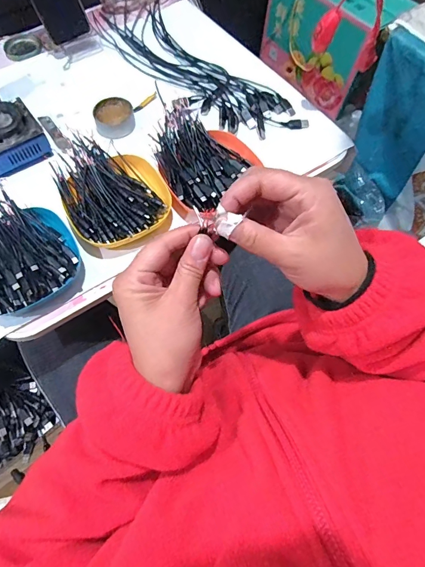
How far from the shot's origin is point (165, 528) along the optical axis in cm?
23.2

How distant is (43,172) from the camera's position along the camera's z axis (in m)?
0.497

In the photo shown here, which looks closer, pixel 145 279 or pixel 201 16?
pixel 145 279

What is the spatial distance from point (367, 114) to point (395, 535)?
0.819 metres

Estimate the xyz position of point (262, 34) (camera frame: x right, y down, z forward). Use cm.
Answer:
(13.9, -69.5, 101.7)

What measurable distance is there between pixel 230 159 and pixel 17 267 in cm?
32.5

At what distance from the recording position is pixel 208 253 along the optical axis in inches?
10.73

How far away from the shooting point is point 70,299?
1.469ft

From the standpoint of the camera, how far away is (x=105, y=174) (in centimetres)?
49.4

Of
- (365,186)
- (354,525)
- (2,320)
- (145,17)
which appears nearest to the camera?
(354,525)

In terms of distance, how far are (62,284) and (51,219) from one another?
10.0cm

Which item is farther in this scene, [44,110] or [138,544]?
[44,110]

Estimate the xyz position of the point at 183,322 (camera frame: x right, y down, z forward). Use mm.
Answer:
(-21, 28, 258)

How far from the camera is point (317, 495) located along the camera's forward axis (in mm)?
223

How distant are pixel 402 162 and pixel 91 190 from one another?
2.211 ft

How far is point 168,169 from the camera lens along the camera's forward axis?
19.77 inches

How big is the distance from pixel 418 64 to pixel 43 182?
0.674m

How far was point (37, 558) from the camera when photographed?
0.240 meters

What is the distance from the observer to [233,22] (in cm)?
99.6

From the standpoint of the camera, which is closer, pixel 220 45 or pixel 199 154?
pixel 199 154

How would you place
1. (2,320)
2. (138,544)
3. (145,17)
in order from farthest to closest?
(145,17)
(2,320)
(138,544)

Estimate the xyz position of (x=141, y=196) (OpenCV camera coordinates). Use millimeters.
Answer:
(-99, -121, 496)

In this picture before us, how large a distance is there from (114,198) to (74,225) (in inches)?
2.56
